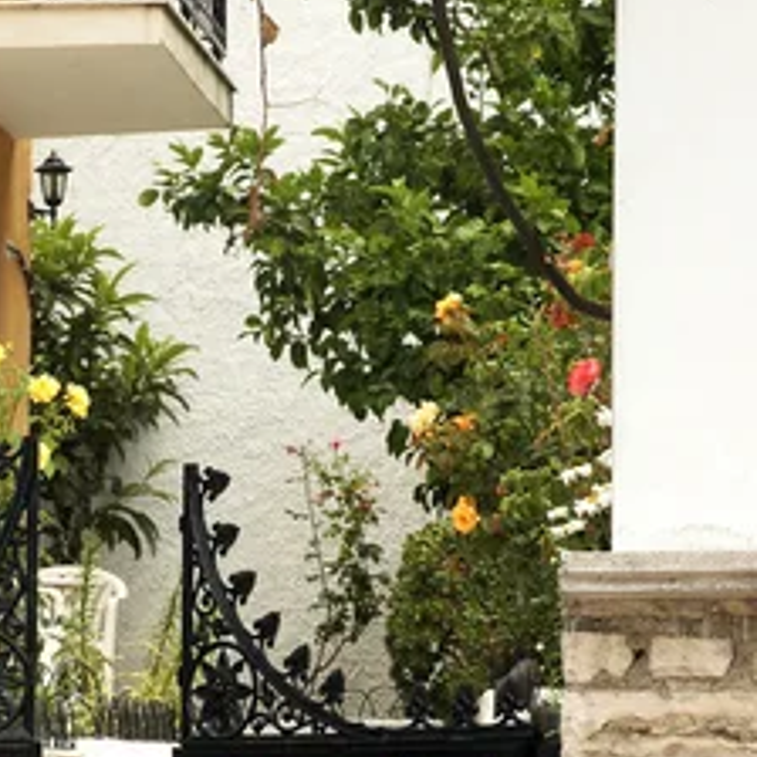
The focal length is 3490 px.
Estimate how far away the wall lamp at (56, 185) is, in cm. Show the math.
Endpoints: (57, 152), (43, 214)
Real size ≈ 29.7 cm
Size in the image = √((57 − 43)² + (214 − 152)²) = 64 px
Depth = focal length × real size / size in the image = 3490 × 29.7 / 64 = 1619.6 cm
